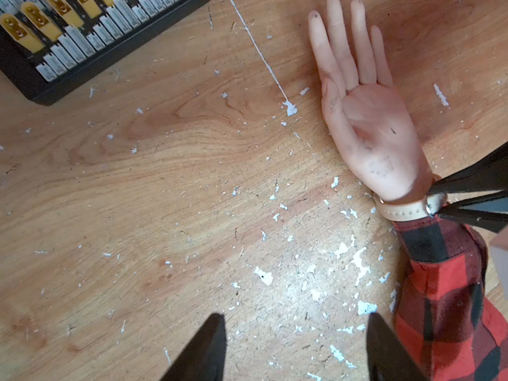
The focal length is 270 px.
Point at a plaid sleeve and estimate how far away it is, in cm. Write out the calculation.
Location: (454, 332)
Endpoints: (395, 323), (503, 317)
Size in the image = √((503 − 395)² + (323 − 317)²) = 108 px
True size ≈ 10.1 cm
Depth = focal length × true size ÷ size in the image = 270 × 10.1 ÷ 108 = 25.2 cm
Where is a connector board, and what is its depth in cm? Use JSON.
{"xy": [81, 2], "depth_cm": 17.6}
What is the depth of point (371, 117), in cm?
23.7
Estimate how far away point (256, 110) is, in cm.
23.3
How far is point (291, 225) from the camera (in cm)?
24.4
